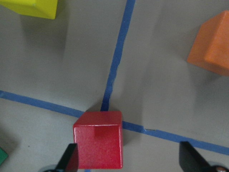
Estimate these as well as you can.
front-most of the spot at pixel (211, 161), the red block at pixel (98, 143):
The red block at pixel (98, 143)
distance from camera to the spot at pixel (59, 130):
22.2 cm
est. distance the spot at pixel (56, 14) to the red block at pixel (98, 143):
16.1 cm
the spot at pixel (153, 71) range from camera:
20.6 cm
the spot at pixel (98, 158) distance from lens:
17.1 cm
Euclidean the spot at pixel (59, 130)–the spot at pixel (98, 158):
7.8 cm
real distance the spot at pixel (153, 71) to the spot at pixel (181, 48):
4.3 cm
